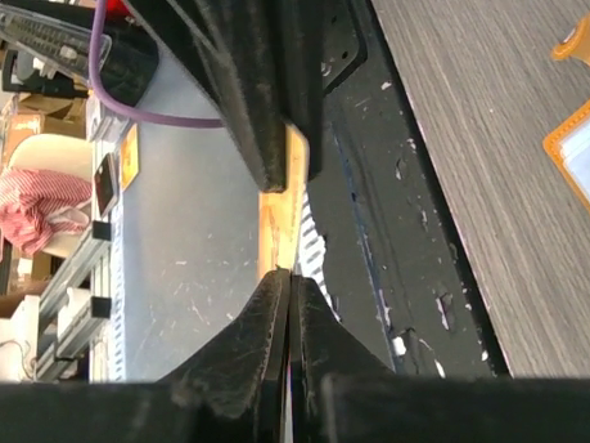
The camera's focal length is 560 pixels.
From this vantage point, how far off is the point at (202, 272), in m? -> 0.550 meters.
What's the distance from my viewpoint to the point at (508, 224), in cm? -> 29.3 centimeters.
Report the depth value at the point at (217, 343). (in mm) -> 93 millimeters.
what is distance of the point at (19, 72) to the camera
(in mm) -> 1611 millimeters.
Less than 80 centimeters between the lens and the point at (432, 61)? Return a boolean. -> True
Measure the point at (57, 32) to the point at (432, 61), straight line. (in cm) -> 54.1 centimeters.
